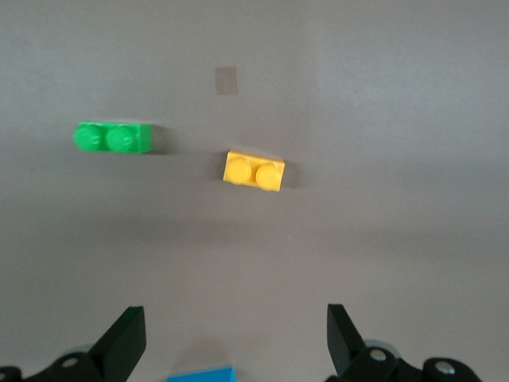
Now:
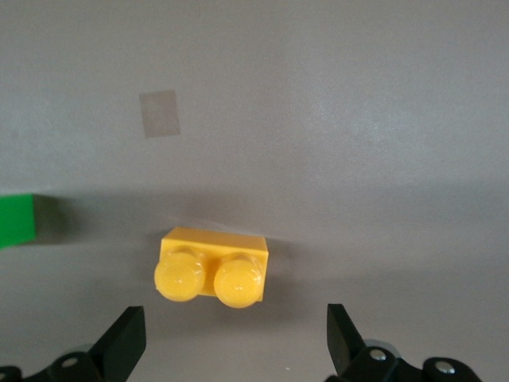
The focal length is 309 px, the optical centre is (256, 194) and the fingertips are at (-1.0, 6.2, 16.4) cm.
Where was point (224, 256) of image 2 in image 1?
[261, 164]
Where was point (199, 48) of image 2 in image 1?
[251, 39]
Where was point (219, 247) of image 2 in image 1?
[258, 159]
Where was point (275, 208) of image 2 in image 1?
[290, 142]
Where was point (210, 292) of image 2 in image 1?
[253, 181]
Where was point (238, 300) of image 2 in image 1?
[268, 185]
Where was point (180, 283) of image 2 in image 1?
[239, 174]
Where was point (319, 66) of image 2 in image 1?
[324, 55]
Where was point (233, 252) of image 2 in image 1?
[265, 162]
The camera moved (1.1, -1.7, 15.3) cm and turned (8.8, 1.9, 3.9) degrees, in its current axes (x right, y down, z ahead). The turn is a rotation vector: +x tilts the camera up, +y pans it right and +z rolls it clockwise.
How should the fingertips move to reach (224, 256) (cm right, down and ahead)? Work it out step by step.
Match in image 1: (261, 164)
Lens distortion: small
Without the rotation = (261, 164) rotated by (-8.8, -1.9, -3.9) degrees = (250, 212)
Parallax in y = 212 - 256 = -44 px
Pixels from centre = 212 - 194 = 18 px
Depth = (focal length * move down - pixels from centre * move ahead) / parallax = (309 * (-1.7) - 18 * 15.3) / (-44) = (-525.3 - 275.4) / (-44) = -800.7 / (-44) = 18.2 cm
Right of the camera = (x - centre x) * depth / focal length = (224 - 256) * 18.2 / 309 = -1.9 cm
Down from the camera = (y - centre y) * depth / focal length = (256 - 194) * 18.2 / 309 = 3.7 cm
Offset = (right, down, depth) - fingertips = (-1.9, 3.7, 18.2) - (-1.0, 6.2, 16.4) = (-0.9, -2.5, 1.8) cm
Would closing now pinch that exact spot? no
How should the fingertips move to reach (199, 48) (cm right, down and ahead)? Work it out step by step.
Match in image 1: (251, 39)
Lens distortion: small
Without the rotation = (251, 39) rotated by (-8.8, -1.9, -3.9) degrees = (233, 95)
Parallax in y = 95 - 48 = 47 px
Pixels from centre = 95 - 194 = -99 px
Depth = (focal length * move down - pixels from centre * move ahead) / parallax = (309 * (-1.7) - (-99) * 15.3) / 47 = (-525.3 - (-1514.7)) / 47 = 989.4 / 47 = 21.1 cm
Right of the camera = (x - centre x) * depth / focal length = (199 - 256) * 21.1 / 309 = -3.9 cm
Down from the camera = (y - centre y) * depth / focal length = (48 - 194) * 21.1 / 309 = -10.0 cm
Offset = (right, down, depth) - fingertips = (-3.9, -10.0, 21.1) - (-1.0, 6.2, 16.4) = (-2.9, -16.2, 4.7) cm
Would closing now pinch that exact spot? no
